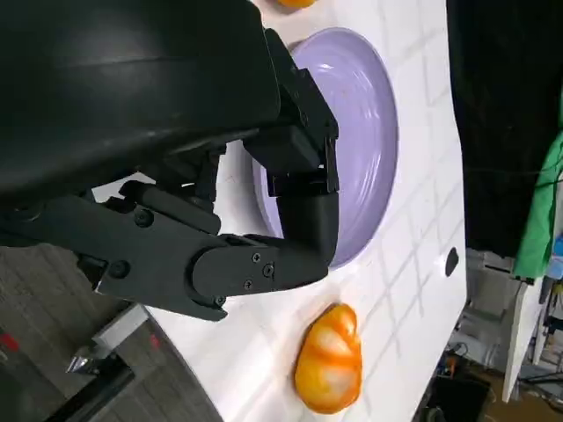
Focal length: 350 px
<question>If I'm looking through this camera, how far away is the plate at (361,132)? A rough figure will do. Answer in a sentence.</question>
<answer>Looking through the camera, the plate at (361,132) is about 14 in away.</answer>
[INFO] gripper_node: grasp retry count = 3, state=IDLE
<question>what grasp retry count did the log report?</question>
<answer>3 retries</answer>
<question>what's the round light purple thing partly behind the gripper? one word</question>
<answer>plate</answer>
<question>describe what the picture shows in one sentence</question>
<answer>A black robot gripper is over a white table holding a purple dish and a glossy orange-and-yellow item, with a dark floor and some clutter around the edges.</answer>
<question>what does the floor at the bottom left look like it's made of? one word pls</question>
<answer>wood</answer>
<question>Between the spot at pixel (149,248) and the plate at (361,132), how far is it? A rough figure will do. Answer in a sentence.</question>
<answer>The direct distance between the plate at (361,132) and the spot at pixel (149,248) works out to 12 in.</answer>
